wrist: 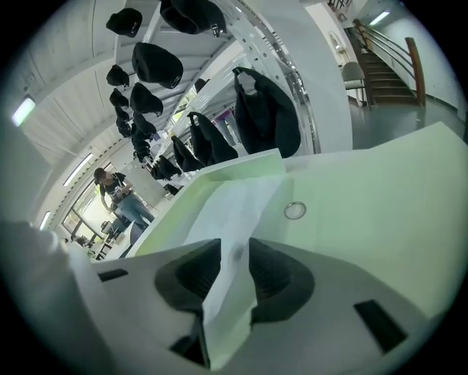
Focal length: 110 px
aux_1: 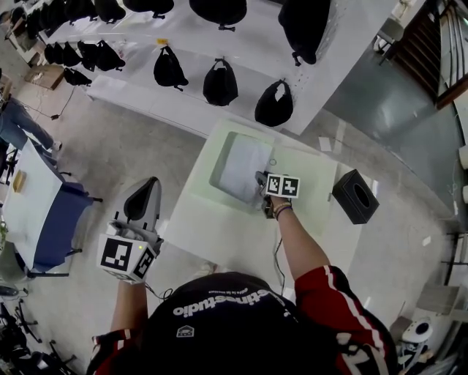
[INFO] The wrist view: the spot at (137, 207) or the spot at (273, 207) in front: The spot at (273, 207).
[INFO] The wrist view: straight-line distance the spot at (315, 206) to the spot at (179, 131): 625 millimeters.
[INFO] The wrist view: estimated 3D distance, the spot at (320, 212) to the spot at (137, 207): 2171 millimeters.
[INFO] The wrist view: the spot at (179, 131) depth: 507 millimeters.
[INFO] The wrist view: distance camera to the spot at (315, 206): 119 millimeters.
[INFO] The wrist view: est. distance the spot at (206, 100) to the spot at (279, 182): 353 millimeters.
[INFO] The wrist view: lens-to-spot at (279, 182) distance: 180 millimeters.
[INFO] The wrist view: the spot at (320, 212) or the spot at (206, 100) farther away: The spot at (206, 100).
